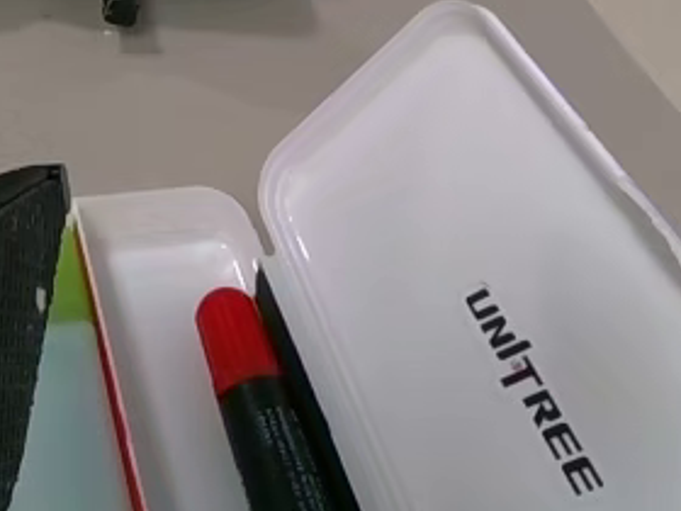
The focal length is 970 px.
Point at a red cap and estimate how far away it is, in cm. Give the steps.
Location: (237, 344)
Opposite edges: (203, 347), (263, 327)
Size in the image = sqrt((263 - 203)^2 + (347 - 327)^2) = 63 px
Physical size ≈ 1.6 cm
Depth = focal length * physical size / size in the image = 970 * 1.6 / 63 = 24.6 cm
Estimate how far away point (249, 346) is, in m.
0.241
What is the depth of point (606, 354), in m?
0.204
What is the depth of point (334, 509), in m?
0.213
